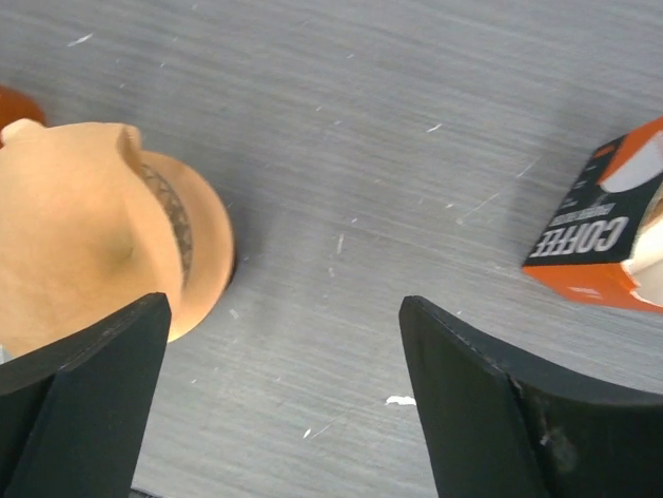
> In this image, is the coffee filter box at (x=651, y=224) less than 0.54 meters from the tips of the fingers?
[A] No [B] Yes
B
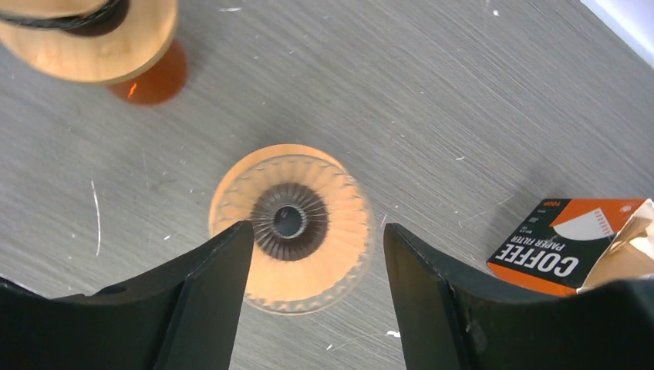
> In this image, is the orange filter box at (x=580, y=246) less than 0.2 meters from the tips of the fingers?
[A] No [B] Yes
A
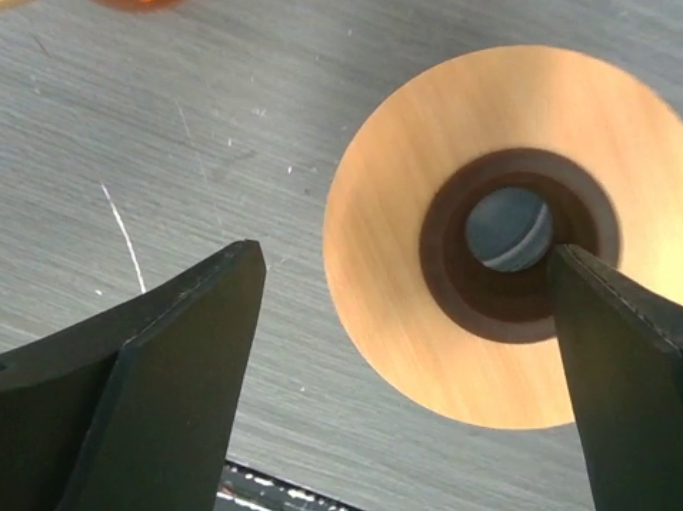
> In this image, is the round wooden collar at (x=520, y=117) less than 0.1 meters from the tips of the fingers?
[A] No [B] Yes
B
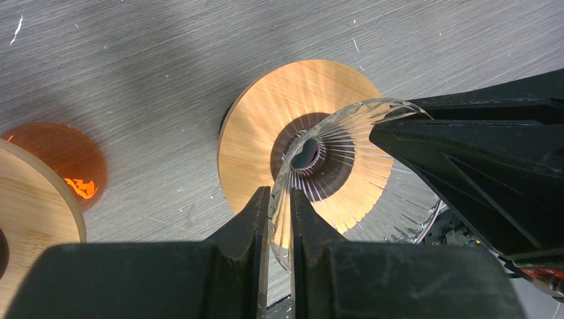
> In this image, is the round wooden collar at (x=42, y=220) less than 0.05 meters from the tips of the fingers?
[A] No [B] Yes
A
